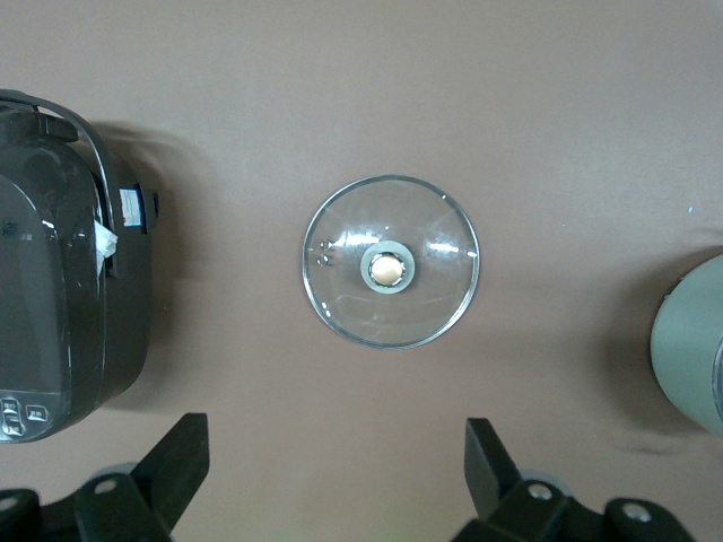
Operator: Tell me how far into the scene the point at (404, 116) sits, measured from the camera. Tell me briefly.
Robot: The estimated depth of the point at (404, 116) from the camera is 573 mm.
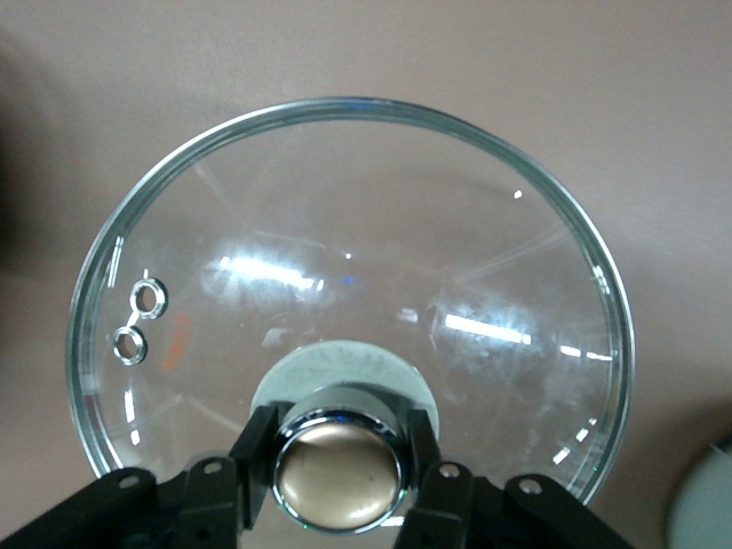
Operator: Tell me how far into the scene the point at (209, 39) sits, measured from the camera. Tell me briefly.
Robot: The estimated depth of the point at (209, 39) from the camera is 343 mm.
